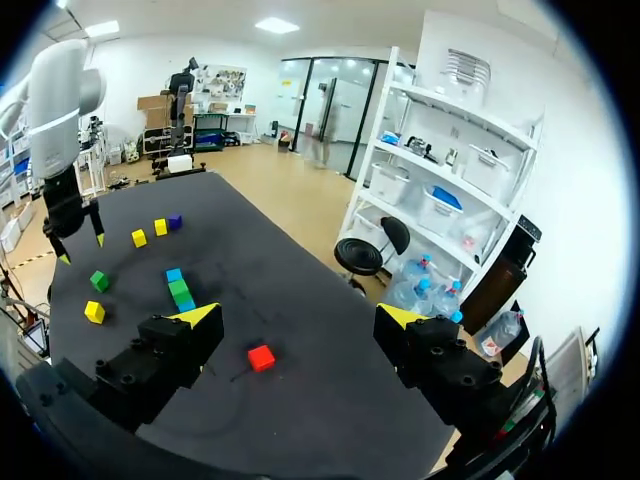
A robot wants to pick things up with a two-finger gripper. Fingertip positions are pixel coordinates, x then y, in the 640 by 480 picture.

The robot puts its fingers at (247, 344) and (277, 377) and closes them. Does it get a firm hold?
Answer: Yes

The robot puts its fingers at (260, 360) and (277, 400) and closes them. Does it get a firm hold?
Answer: No

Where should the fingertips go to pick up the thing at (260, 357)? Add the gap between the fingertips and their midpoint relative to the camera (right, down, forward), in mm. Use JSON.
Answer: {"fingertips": [[245, 367], [275, 355]], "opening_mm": 53, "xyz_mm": [-71, 201, 281]}

